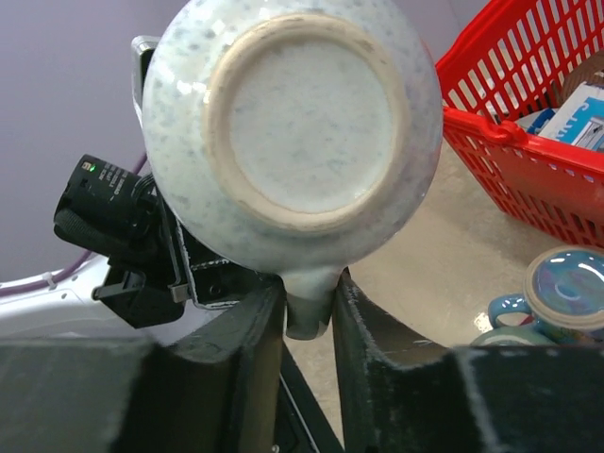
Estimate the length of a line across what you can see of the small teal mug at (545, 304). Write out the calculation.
Physical span ≈ 7.8 cm
Endpoints: (545, 253), (545, 335)
Apparent span = 335 - 253 = 82 px
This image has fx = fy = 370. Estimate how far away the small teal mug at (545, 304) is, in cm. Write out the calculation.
Distance = focal length × physical span / apparent span = 370 × 7.8 / 82 = 35.2 cm
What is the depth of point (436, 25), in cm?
76.0
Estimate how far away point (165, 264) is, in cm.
30.7
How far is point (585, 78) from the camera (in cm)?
43.6
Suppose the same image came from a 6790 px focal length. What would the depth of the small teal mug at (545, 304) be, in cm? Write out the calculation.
Distance = focal length × physical span / apparent span = 6790 × 7.8 / 82 = 645.9 cm
